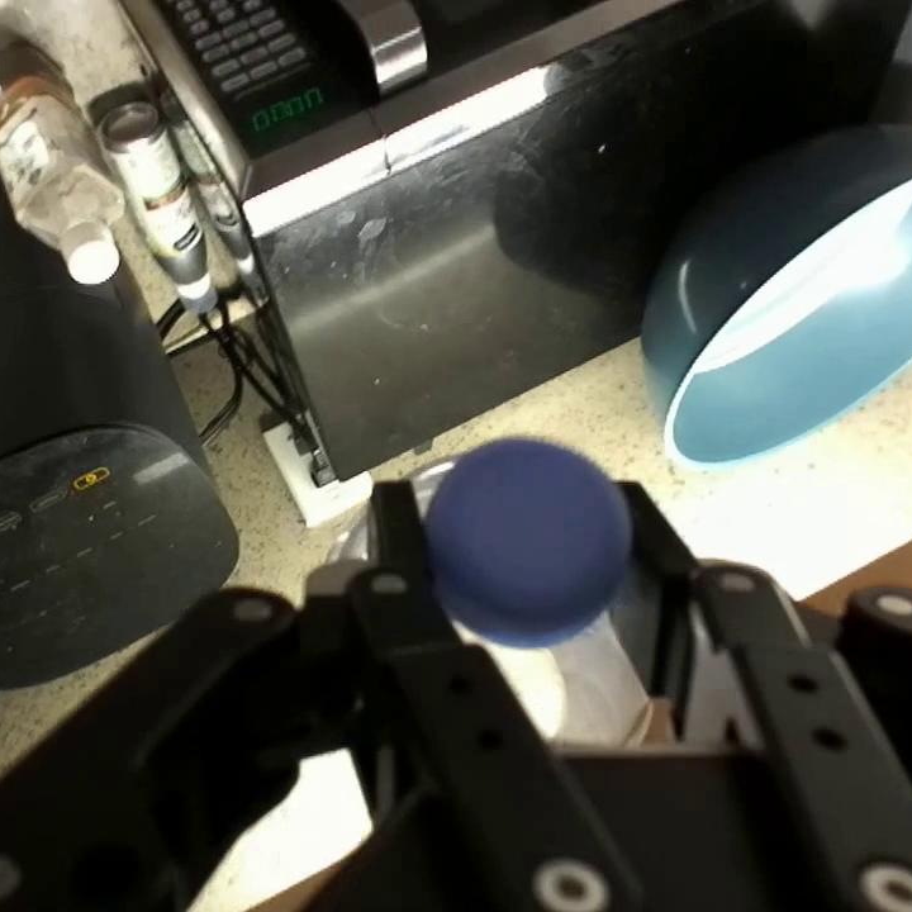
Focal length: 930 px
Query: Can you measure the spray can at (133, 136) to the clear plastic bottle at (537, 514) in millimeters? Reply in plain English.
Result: ~665 millimetres
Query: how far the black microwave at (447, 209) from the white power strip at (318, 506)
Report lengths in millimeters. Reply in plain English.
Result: I get 340 millimetres.
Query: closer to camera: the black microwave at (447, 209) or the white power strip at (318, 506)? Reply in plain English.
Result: Going with the black microwave.
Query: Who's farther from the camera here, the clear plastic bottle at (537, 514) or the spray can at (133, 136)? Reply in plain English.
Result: The spray can lies farther out.
